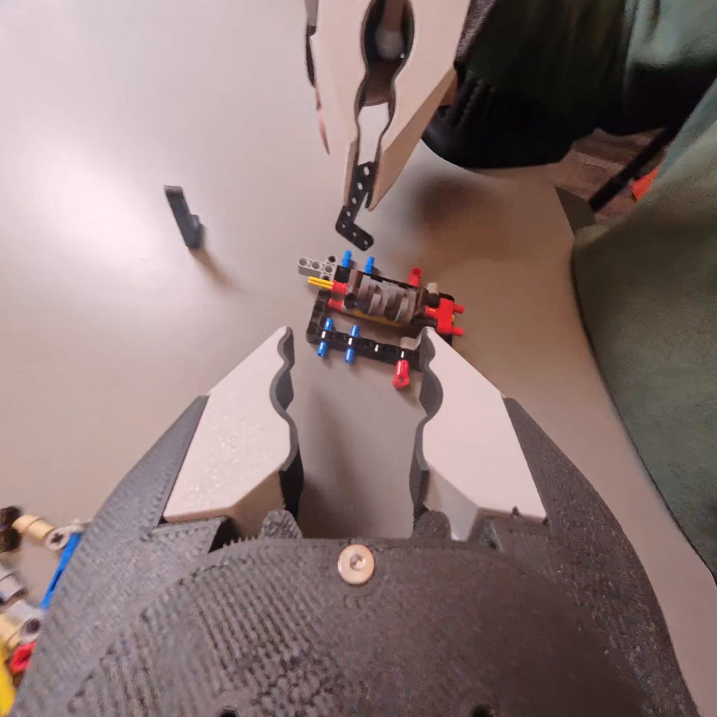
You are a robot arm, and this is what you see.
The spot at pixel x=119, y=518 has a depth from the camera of 6.0 cm.
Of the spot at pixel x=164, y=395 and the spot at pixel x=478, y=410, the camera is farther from the spot at pixel x=164, y=395.
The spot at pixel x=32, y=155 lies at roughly 19.0 cm from the camera.
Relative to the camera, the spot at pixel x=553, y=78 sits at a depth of 27.9 cm.
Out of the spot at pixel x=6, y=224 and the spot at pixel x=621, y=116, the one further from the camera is the spot at pixel x=621, y=116.
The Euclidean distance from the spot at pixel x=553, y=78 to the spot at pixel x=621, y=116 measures 8.6 cm.
